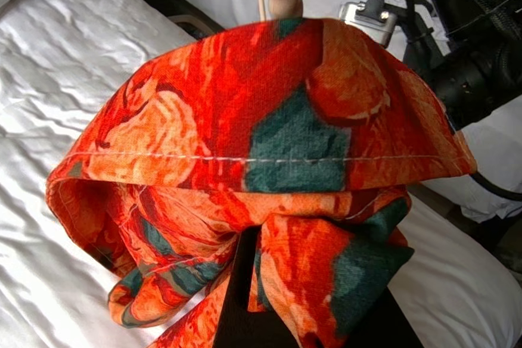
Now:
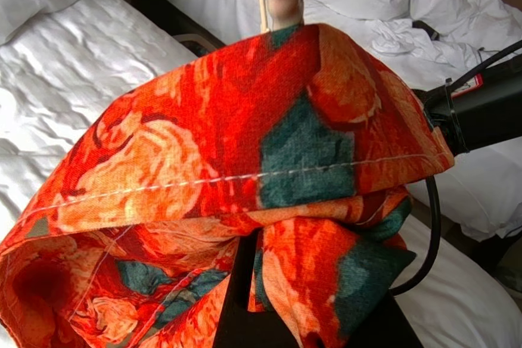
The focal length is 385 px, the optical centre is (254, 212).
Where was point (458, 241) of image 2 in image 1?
[458, 222]
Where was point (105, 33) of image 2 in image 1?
[94, 12]
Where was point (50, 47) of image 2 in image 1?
[37, 26]
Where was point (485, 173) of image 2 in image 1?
[485, 152]
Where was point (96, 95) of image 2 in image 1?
[86, 75]
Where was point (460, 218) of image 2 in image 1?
[460, 199]
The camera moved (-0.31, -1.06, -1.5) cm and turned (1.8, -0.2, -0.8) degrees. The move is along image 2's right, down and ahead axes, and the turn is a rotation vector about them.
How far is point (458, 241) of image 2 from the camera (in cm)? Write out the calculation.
In image 1: (458, 222)
Lens distortion: small
Without the rotation = (458, 222) rotated by (-1.8, 0.2, 0.8) degrees = (460, 237)
Disparity in y = 237 - 241 = -4 px, too small to triangulate
Estimated depth ≈ 126.0 cm
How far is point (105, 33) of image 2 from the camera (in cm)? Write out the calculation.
In image 1: (94, 12)
Lens distortion: small
Without the rotation = (94, 12) rotated by (-1.8, 0.2, 0.8) degrees = (101, 25)
Disparity in y = 25 - 33 = -8 px, too small to triangulate
Estimated depth ≈ 82.8 cm
